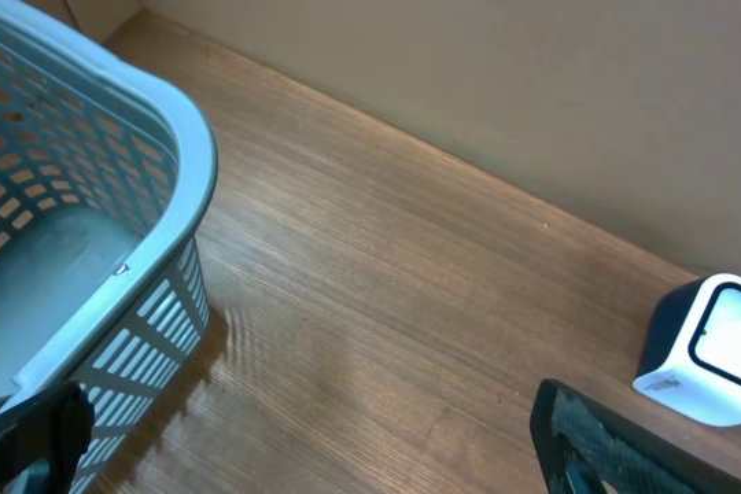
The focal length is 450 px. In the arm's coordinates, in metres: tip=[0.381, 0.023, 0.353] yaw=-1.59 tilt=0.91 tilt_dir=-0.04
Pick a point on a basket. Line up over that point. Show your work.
Basket: pixel (43, 150)
Where the gripper would land: (299, 451)
Offset right in the picture ≈ -0.245 m
Offset up in the picture ≈ 0.248 m
Picture right, in the arm's axes = (cos(yaw), sin(yaw)) = (cos(-1.59), sin(-1.59)) = (-0.019, -1.000)
Picture up, in the arm's axes = (-sin(yaw), cos(yaw)) = (1.000, -0.019)
Move = offset right × picture right + offset up × picture up = -0.245 × (-0.019, -1.000) + 0.248 × (1.000, -0.019) = (0.253, 0.240) m
New position = tip + move = (0.381, 0.023) + (0.253, 0.240) = (0.634, 0.263) m
Distance to move = √(0.253² + 0.240²) = 0.349 m
Lined up before the move (within 0.02 m)? 0.349 ≥ 0.02, so no
